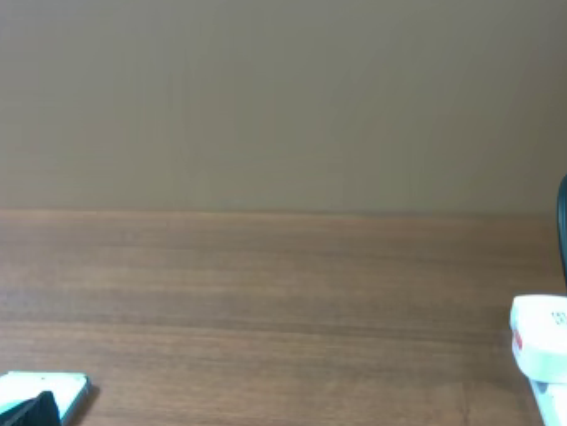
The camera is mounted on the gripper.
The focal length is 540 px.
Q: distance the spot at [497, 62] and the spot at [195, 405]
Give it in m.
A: 0.443 metres.
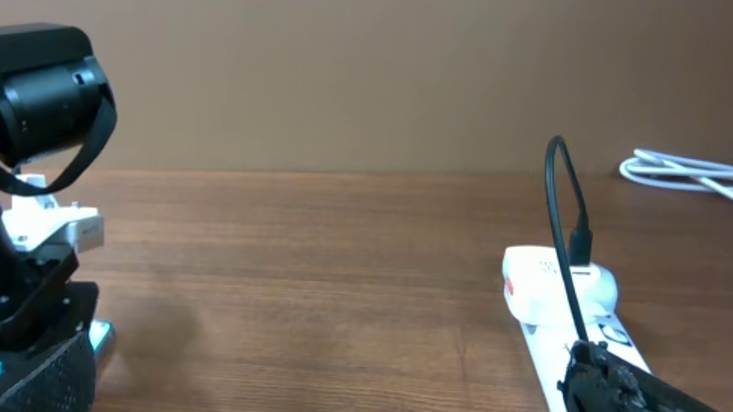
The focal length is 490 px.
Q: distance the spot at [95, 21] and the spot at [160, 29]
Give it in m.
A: 0.080 metres.
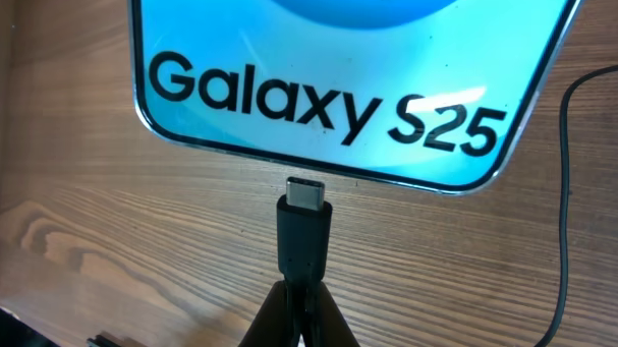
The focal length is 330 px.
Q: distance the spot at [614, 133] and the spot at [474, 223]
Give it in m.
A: 0.113 metres.
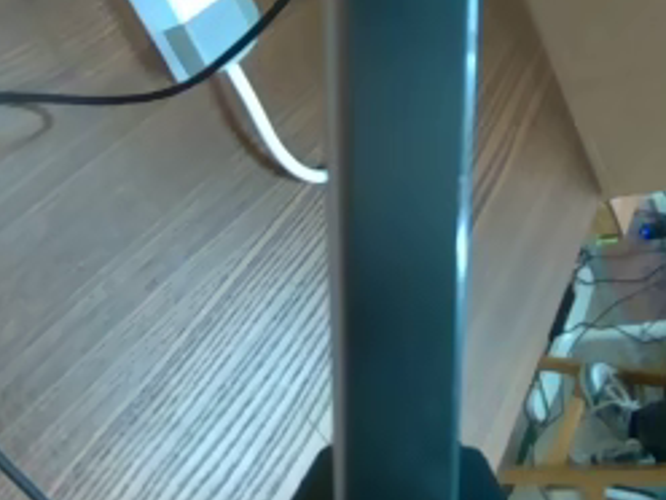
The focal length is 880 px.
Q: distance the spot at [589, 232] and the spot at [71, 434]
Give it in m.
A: 0.597 metres.
